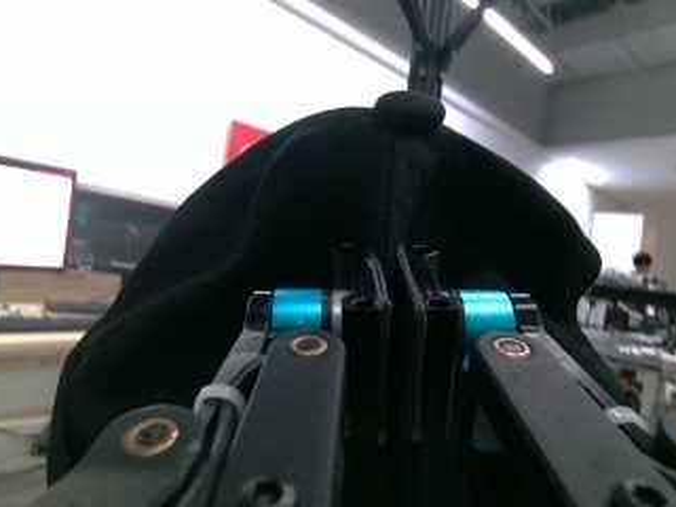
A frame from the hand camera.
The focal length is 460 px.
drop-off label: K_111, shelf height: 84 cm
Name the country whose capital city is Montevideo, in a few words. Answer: Uruguay
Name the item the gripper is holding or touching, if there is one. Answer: a black cap
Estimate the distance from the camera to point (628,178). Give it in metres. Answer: Roughly 5.35 meters
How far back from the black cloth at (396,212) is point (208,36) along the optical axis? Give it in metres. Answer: Roughly 2.85 meters
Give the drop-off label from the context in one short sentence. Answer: The drop-off label is K_111.
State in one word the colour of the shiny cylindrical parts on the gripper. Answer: Blue
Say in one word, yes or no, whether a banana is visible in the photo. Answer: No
